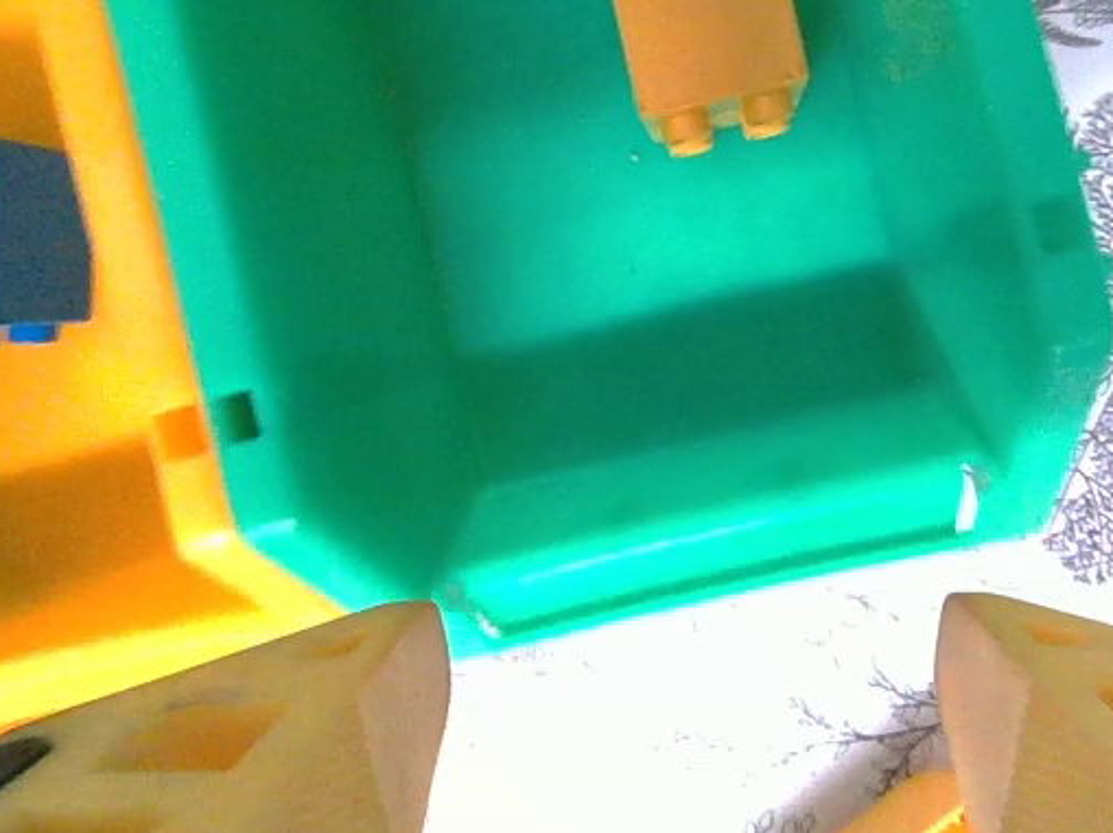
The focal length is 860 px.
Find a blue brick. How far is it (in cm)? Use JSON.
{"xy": [25, 239], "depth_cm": 17.8}
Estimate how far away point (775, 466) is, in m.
0.160
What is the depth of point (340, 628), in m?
0.083
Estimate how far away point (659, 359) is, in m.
0.188
